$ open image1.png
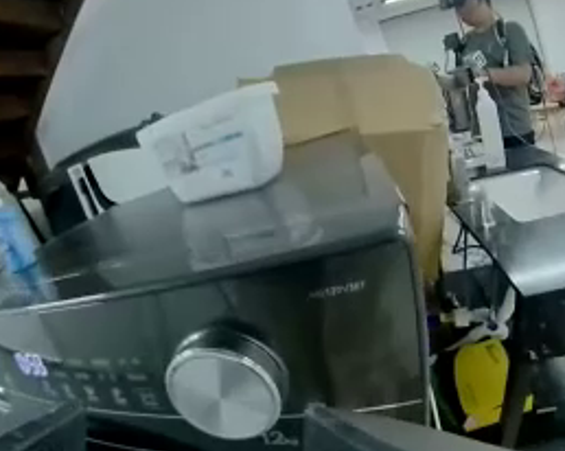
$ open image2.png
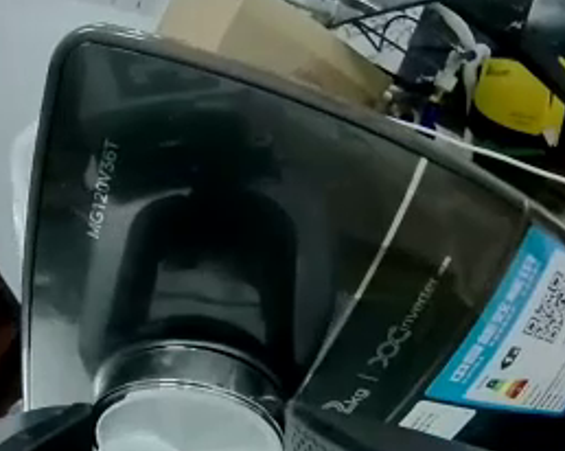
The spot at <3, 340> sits one thousand two hundred sixty-nine millimetres from the camera.
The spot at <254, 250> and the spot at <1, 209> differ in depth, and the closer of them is the spot at <254, 250>.
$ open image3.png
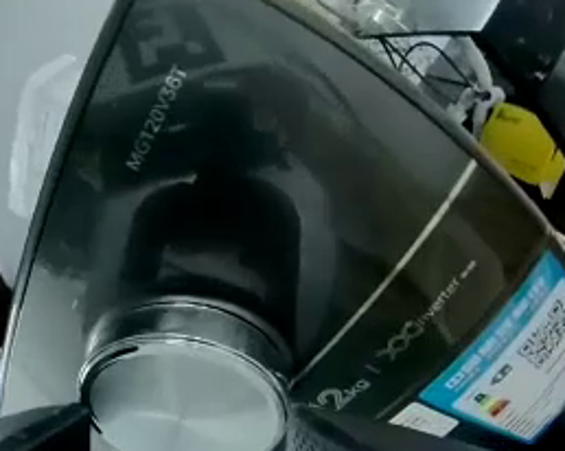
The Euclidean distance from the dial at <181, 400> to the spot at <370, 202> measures seventy-two millimetres.
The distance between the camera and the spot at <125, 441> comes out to eighty-one millimetres.
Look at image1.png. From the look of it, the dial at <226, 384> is one hundred fifty-four millimetres from the camera.
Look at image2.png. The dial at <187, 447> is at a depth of eighty-five millimetres.
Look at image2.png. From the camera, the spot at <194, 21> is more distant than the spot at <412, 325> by six hundred fifteen millimetres.
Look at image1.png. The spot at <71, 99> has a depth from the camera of one thousand four hundred eighty millimetres.
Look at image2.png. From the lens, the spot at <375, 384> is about one hundred ten millimetres away.
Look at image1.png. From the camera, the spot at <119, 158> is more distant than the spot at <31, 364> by eight hundred ninety-two millimetres.
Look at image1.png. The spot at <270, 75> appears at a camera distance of one thousand four hundred sixty-three millimetres.
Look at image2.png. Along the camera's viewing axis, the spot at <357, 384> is one hundred nine millimetres out.
